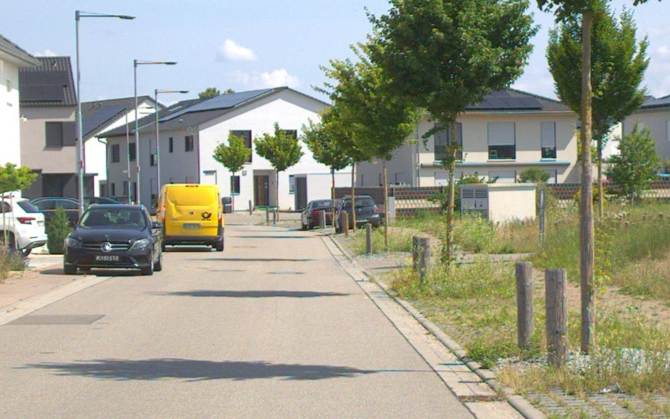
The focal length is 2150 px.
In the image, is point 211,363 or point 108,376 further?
point 211,363

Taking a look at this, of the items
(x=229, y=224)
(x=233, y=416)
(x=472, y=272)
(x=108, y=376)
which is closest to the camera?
(x=233, y=416)

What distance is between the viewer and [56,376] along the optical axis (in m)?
18.4

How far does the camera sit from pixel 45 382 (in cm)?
1773

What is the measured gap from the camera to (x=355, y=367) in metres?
19.4

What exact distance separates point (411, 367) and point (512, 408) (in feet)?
12.3

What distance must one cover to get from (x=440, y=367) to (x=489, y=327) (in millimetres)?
5059

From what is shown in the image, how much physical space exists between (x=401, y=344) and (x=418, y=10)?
1251 cm

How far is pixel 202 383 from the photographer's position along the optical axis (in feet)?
58.3

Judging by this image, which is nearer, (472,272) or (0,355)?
(0,355)

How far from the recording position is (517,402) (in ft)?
52.8

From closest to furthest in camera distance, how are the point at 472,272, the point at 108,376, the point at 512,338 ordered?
the point at 108,376
the point at 512,338
the point at 472,272

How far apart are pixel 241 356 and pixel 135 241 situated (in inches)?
906

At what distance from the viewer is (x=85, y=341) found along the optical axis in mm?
22667

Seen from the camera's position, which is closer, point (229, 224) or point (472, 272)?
point (472, 272)

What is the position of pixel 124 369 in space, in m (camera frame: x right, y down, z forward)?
(-1.88, 1.42, 19.17)

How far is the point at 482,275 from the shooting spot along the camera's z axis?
32371mm

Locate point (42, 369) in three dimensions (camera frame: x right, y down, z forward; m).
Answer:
(-2.58, 1.40, 19.02)

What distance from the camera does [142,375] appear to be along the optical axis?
60.8 feet

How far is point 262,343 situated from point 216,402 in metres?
6.53

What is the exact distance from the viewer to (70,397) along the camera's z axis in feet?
54.3

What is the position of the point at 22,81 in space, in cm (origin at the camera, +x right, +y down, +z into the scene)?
(-956, -391, 6596)

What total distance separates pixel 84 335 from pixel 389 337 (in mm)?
3373
